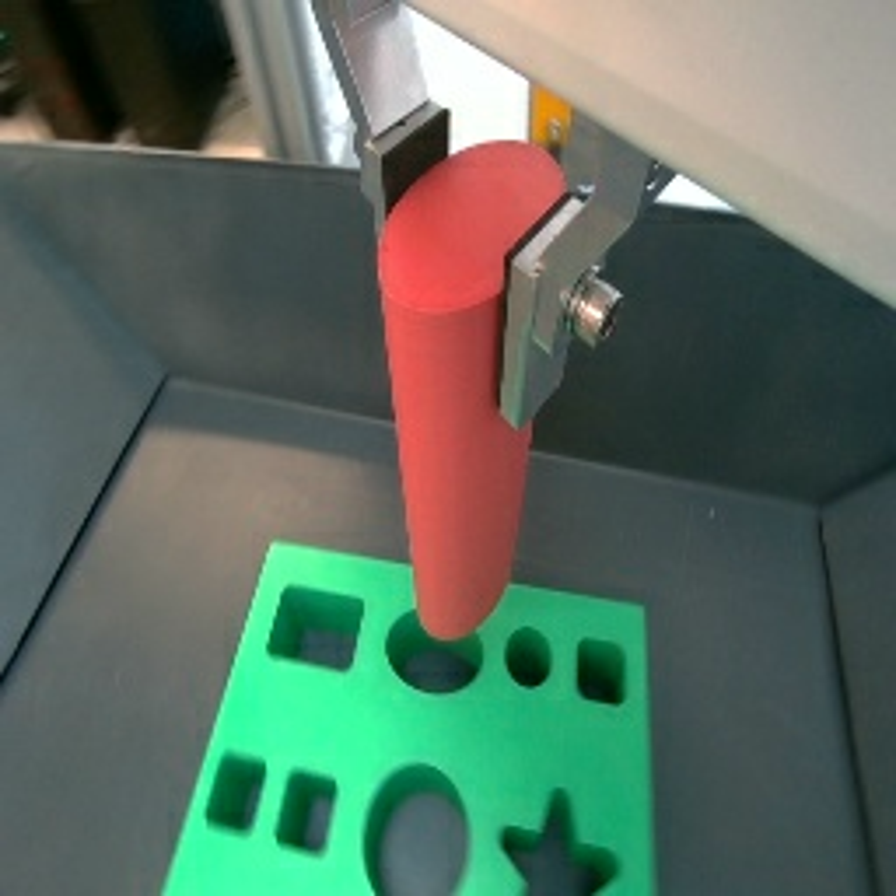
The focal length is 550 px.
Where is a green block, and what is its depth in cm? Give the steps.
Location: (337, 701)
Endpoints: (218, 719), (645, 719)
Apparent span = 645 - 218 = 427 px
Physical span: about 23.1 cm
Distance = focal length * physical span / apparent span = 550 * 23.1 / 427 = 29.8 cm
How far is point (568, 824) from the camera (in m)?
0.278
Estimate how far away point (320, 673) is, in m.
0.308
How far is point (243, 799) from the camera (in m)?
0.311
